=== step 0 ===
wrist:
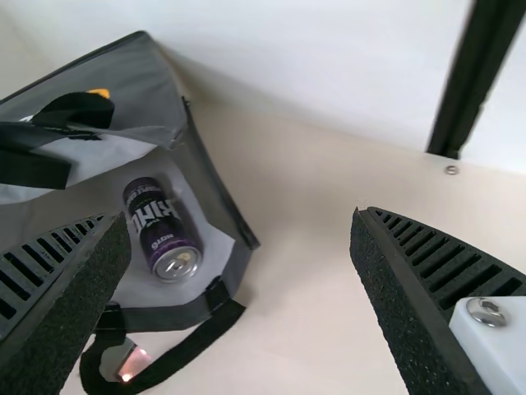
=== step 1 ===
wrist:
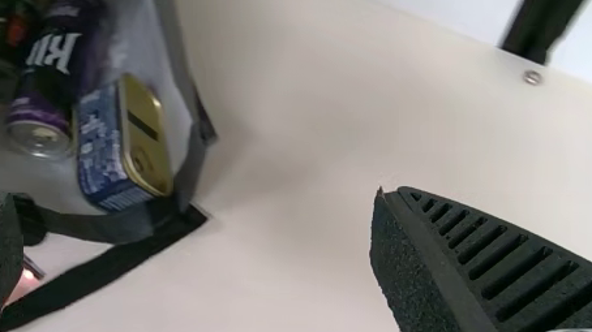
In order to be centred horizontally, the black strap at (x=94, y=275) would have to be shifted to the right.
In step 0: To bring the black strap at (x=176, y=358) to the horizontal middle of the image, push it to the right.
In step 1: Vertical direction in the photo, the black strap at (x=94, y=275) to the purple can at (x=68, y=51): up.
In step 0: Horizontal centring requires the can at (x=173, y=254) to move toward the right.
